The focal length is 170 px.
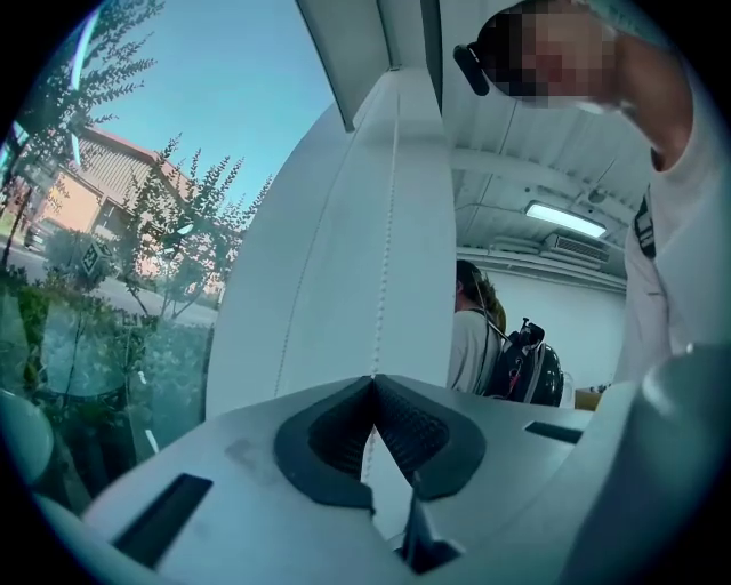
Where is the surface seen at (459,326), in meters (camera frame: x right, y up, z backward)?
(0.281, -0.110, -0.491)

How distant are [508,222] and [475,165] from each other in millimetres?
1298

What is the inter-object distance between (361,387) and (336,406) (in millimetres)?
23

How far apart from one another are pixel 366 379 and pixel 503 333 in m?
0.605

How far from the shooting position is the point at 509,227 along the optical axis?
213.5 centimetres

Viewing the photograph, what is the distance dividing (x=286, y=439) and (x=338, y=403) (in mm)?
30

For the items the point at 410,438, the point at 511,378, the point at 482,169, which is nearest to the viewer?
the point at 410,438

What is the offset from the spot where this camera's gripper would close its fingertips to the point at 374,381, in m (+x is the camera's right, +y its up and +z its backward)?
(-0.005, -0.001, 0.014)

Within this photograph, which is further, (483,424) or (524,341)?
(524,341)

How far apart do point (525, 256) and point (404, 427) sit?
3.263 m

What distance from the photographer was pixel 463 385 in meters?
0.442

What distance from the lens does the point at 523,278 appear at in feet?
7.933

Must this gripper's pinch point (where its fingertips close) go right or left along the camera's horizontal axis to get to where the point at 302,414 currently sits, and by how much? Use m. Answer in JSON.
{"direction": "left", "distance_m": 0.035}

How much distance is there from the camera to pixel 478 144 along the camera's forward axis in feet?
3.975

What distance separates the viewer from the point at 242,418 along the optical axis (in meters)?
0.049

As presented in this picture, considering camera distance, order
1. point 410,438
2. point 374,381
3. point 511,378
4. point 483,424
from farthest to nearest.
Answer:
point 511,378
point 374,381
point 410,438
point 483,424

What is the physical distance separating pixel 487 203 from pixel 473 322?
2300 mm

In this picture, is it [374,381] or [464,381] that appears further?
[464,381]

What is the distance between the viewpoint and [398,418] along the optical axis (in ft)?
0.243

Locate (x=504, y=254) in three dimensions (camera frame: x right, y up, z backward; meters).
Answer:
(2.125, 0.572, -2.271)

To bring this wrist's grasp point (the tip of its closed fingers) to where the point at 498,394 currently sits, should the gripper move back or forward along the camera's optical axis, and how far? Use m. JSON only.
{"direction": "forward", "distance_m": 0.277}

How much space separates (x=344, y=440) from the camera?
0.069 m

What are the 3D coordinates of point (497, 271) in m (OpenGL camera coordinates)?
(2.220, 0.333, -2.568)

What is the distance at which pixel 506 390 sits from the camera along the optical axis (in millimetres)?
375

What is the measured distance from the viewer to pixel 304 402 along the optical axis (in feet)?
0.222

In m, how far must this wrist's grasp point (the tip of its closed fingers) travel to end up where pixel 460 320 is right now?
0.483

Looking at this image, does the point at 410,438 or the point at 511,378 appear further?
the point at 511,378
